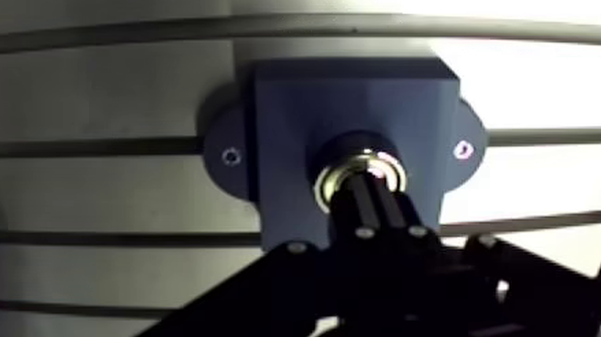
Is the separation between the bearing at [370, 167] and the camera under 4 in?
Nope
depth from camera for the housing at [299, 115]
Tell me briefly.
The housing at [299, 115] is at a depth of 7.3 in.
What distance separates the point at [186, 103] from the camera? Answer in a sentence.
In camera coordinates, the point at [186, 103] has a depth of 8.1 in.
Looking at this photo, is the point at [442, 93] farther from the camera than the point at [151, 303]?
Nope
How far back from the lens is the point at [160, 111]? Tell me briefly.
The depth at the point at [160, 111] is 8.2 in.
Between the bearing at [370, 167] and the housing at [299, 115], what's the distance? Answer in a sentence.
The distance separating the bearing at [370, 167] and the housing at [299, 115] is roughly 1.2 in.
